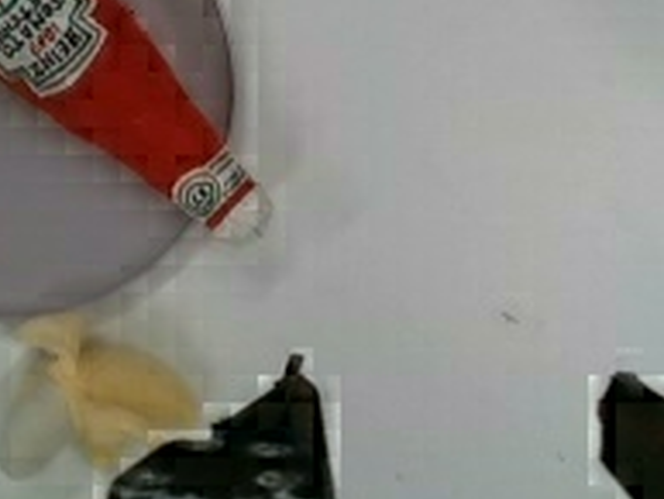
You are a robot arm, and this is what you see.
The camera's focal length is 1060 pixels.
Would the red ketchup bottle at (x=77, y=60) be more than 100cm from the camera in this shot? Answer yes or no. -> no
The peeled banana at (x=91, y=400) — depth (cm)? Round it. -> I'd say 53cm.
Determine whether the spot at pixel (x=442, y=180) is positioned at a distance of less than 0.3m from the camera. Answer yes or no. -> no
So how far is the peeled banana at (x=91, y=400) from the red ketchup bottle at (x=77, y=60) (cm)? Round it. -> Roughly 17cm.
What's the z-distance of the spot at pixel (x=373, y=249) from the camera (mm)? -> 553mm, roughly.
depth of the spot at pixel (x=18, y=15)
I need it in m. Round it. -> 0.47m.
